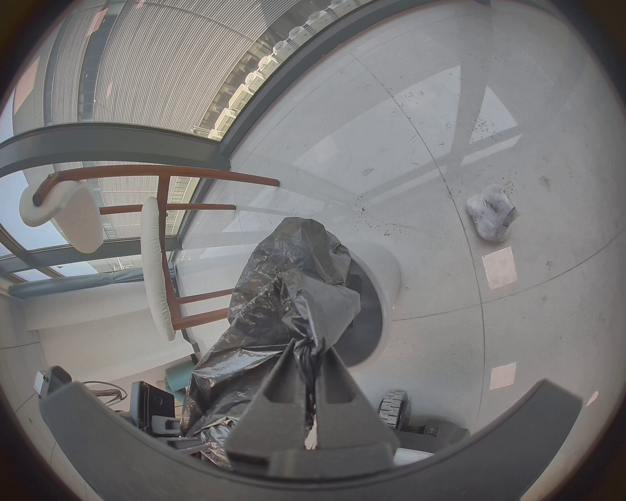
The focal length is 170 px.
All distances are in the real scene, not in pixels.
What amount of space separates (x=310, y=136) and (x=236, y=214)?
20.88 inches

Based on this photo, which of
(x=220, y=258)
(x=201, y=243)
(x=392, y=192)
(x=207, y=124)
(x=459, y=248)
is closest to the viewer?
(x=459, y=248)

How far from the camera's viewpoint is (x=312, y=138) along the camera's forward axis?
0.492 meters

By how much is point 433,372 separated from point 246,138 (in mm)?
1182

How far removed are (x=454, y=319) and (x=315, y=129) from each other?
0.677m

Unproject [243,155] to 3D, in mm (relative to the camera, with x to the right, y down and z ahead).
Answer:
(-345, -485, 734)

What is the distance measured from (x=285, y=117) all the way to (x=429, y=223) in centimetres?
63.1

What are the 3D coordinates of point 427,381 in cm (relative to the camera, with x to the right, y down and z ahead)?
(32.8, 36.7, 34.7)

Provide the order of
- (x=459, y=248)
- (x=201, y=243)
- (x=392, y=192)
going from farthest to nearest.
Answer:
1. (x=201, y=243)
2. (x=392, y=192)
3. (x=459, y=248)

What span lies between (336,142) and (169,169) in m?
0.468

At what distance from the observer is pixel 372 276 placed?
19.1 cm

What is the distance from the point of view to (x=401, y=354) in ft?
1.292

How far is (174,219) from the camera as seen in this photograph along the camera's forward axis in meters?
1.350

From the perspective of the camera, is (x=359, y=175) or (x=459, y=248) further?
(x=359, y=175)

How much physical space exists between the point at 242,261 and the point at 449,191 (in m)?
0.852

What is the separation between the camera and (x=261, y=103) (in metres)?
0.563

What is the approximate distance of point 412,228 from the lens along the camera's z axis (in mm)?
359

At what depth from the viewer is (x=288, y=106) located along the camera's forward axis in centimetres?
53.6

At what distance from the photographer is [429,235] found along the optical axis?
33.8 cm

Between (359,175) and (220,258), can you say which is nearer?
(359,175)

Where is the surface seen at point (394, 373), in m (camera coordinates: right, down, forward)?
(0.247, 0.363, 0.407)

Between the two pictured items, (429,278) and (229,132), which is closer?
(429,278)

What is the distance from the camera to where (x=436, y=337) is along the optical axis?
0.338 metres
